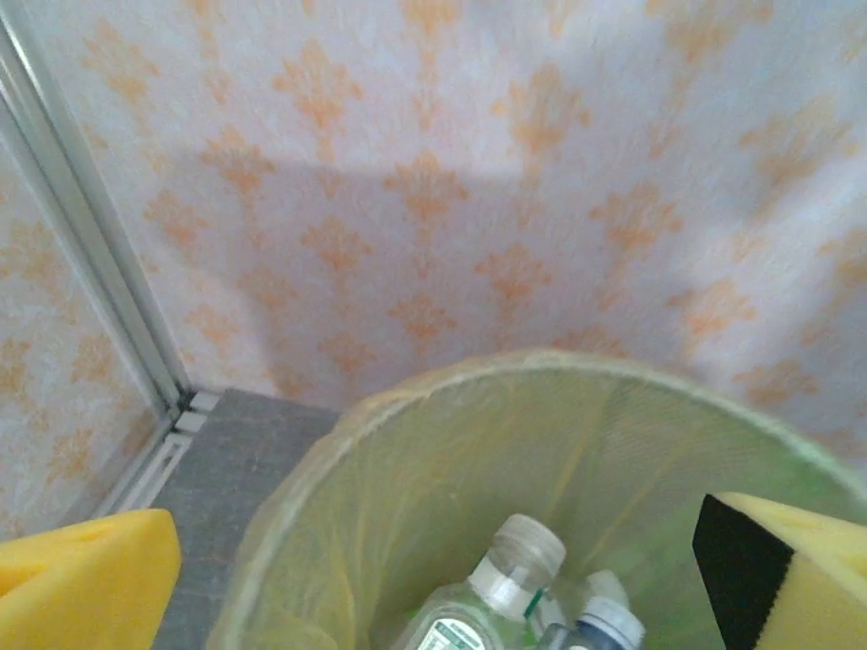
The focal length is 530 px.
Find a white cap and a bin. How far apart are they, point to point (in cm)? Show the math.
White cap: pixel (522, 528), depth ≈ 31.8 cm
Bin: pixel (610, 450), depth ≈ 28.8 cm
Offset in the image plane ≈ 6.9 cm
Depth offset = 31.8 − 28.8 = 3.0 cm
Total distance = √(offset in the image plane² + depth offset²) = √(6.9² + 3.0²) = 7.5 cm
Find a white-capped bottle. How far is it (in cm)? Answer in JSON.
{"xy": [480, 612], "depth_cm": 28.9}
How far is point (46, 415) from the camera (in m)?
0.461
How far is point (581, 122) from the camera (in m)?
0.314
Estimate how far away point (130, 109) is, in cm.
38.1
